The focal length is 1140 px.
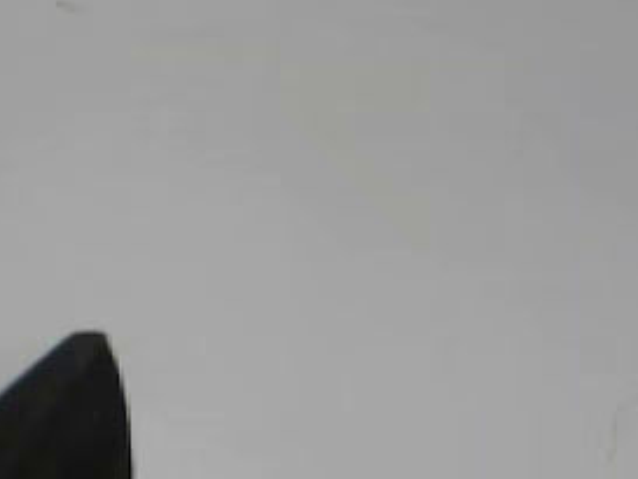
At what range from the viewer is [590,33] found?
1.420 ft

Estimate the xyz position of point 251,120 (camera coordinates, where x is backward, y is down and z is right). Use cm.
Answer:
(-41.0, -4.2, -2.4)

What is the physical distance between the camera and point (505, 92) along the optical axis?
1.365ft

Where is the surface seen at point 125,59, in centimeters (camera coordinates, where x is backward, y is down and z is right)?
(-42.7, -6.6, -7.1)

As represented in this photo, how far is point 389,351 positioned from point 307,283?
1.40 inches

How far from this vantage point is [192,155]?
401 millimetres

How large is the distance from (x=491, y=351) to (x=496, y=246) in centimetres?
4.0

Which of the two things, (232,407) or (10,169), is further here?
(10,169)

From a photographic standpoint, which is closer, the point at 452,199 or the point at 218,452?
the point at 218,452

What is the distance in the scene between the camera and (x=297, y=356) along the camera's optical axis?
0.356 m

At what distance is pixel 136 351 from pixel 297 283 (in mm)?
53

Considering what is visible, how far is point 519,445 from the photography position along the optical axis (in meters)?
0.338

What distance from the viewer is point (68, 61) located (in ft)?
1.400

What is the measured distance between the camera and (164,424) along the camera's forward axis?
34.4 cm

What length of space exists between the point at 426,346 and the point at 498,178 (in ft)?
0.237

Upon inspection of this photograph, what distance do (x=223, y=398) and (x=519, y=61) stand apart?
17.2cm

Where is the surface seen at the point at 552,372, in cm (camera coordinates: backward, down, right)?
(-35.1, 4.1, 7.2)

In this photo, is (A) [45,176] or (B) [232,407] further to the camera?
(A) [45,176]

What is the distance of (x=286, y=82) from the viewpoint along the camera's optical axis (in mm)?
420

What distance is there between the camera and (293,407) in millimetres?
346
